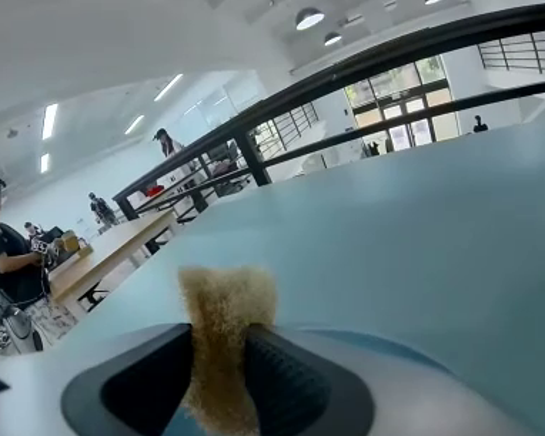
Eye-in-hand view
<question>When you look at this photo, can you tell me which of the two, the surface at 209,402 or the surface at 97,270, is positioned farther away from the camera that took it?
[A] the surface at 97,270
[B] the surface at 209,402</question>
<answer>A</answer>
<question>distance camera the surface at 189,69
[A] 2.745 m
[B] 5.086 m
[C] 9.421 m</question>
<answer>A</answer>
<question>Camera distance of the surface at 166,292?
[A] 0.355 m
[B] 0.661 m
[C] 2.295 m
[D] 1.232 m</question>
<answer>A</answer>
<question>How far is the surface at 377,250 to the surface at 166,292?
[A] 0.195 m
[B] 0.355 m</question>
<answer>B</answer>
